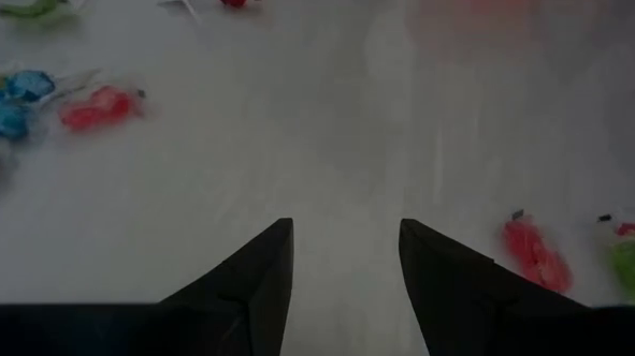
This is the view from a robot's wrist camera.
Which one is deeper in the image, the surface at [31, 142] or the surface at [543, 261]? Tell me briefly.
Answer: That's the surface at [31, 142].
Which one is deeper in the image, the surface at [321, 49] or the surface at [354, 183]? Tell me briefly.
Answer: That's the surface at [321, 49].
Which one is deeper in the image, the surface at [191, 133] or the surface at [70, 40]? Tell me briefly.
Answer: That's the surface at [70, 40].
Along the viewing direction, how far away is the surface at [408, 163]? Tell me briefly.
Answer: The depth is 9.2 in.
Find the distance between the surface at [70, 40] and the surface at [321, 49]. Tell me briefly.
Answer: Best guess: 7.9 in.
